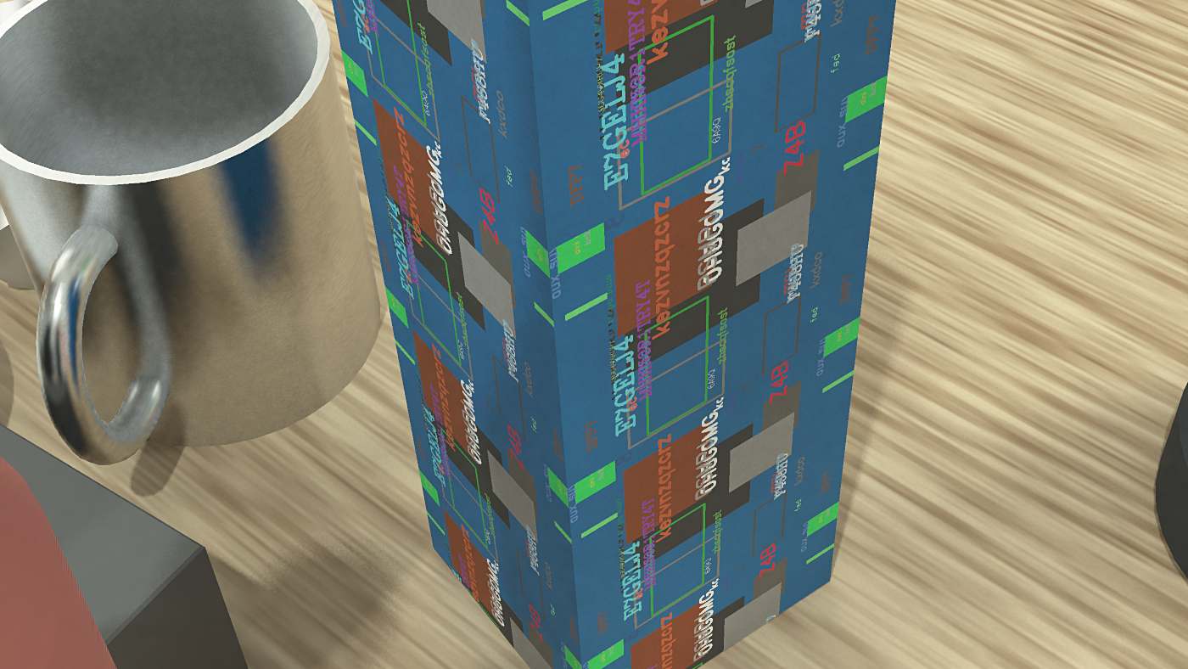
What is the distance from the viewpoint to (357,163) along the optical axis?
523 millimetres

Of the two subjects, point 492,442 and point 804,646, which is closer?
point 492,442

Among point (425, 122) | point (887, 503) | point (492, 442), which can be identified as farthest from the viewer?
point (887, 503)

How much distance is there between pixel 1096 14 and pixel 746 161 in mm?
320

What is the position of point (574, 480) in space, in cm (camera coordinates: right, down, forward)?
(-0.4, 2.7, 31.2)

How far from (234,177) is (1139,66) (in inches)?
12.07

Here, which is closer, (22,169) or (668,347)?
(668,347)

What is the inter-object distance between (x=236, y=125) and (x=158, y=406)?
9.3 centimetres

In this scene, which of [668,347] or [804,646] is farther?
[804,646]

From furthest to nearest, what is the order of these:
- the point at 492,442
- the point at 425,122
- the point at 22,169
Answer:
the point at 22,169
the point at 492,442
the point at 425,122

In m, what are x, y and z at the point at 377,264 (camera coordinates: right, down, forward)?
(-0.064, -0.021, 0.491)

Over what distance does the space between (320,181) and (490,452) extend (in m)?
0.104

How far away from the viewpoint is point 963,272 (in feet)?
1.575

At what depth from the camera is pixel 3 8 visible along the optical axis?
0.541m

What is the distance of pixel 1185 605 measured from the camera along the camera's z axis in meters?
0.401

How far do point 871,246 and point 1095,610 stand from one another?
0.437ft

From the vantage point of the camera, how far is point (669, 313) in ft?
0.978

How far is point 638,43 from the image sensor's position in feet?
0.822

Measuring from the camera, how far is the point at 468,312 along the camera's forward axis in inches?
12.34

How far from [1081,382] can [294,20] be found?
0.230 metres

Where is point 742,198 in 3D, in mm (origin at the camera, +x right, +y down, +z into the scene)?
(26, -24, 290)

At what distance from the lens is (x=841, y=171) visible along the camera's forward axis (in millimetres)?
304

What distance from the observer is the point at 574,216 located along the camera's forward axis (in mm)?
266
